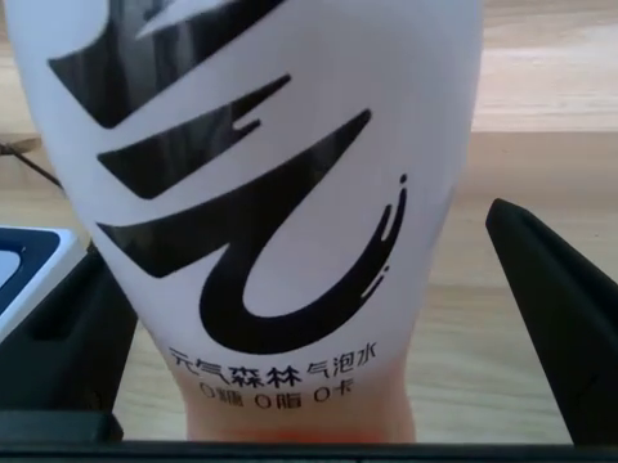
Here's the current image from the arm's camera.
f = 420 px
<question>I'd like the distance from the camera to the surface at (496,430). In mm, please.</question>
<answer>It's 171 millimetres away.</answer>
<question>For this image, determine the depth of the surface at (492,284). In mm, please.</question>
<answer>Estimated at 238 millimetres.</answer>
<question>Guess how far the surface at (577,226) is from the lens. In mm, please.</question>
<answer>Somewhere near 277 millimetres.</answer>
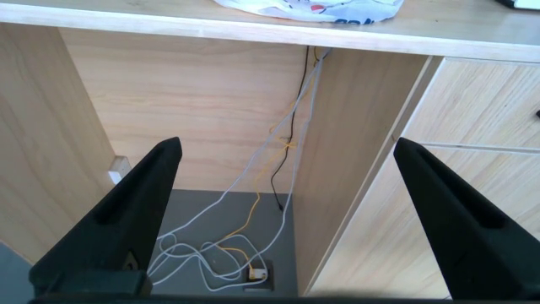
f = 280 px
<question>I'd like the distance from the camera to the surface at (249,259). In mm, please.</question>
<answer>It's 1016 millimetres away.</answer>
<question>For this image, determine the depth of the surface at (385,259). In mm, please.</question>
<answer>Estimated at 657 millimetres.</answer>
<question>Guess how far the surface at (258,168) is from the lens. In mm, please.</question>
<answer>Somewhere near 1056 millimetres.</answer>
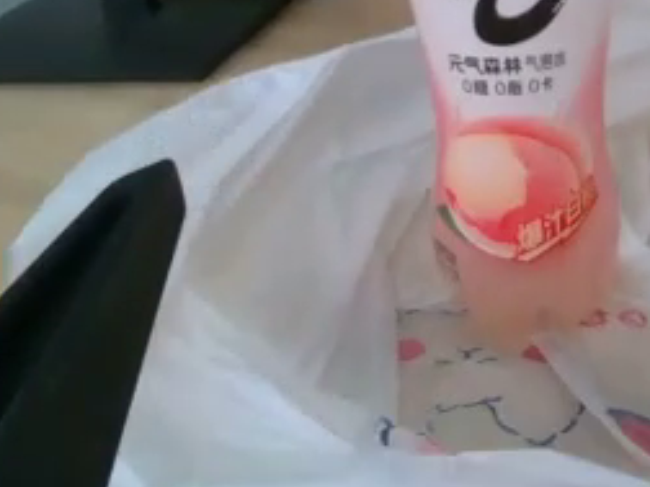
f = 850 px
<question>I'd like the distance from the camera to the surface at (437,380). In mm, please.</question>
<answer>It's 268 millimetres away.</answer>
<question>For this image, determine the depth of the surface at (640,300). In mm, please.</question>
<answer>Estimated at 272 millimetres.</answer>
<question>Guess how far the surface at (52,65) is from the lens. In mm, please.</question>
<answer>Somewhere near 568 millimetres.</answer>
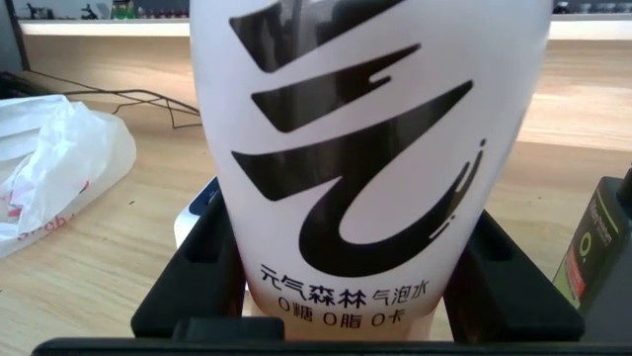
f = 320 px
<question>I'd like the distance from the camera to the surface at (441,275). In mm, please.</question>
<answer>It's 79 millimetres away.</answer>
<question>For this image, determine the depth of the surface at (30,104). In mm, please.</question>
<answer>Estimated at 446 millimetres.</answer>
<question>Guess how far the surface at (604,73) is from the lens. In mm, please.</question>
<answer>Somewhere near 404 millimetres.</answer>
